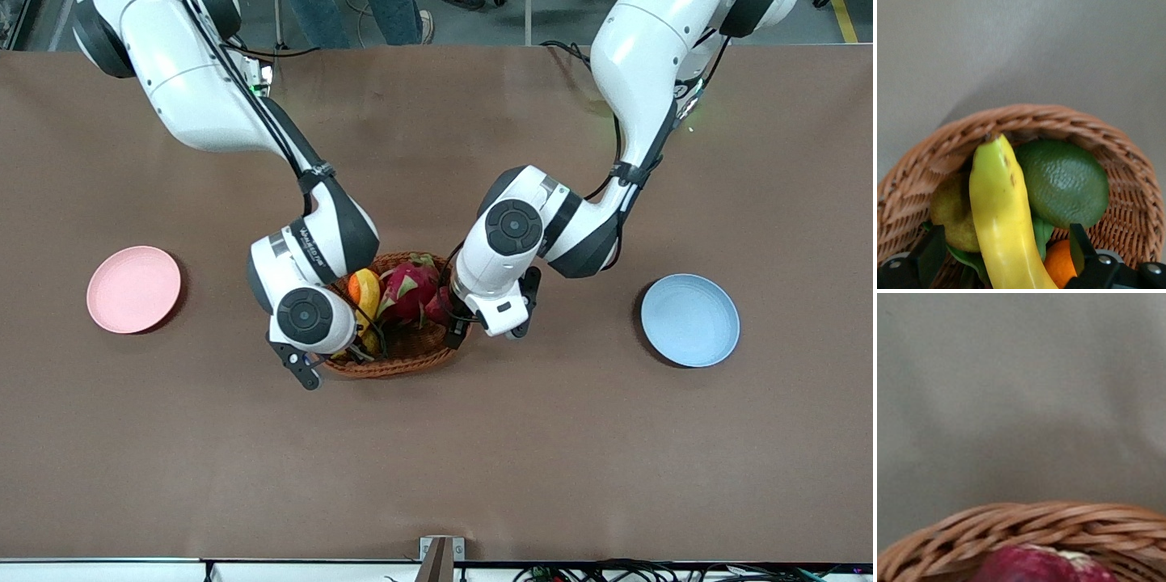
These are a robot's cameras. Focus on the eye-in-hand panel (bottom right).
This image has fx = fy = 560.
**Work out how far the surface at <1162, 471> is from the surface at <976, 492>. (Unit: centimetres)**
9.0 cm.

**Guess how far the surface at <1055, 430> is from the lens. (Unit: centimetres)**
26.8 cm.

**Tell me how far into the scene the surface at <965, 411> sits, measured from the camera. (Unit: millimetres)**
273 mm.

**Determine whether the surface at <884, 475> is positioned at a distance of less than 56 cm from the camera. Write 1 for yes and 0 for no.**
1

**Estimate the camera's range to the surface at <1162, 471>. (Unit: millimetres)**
264 mm.

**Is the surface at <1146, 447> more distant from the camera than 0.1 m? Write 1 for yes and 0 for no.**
1

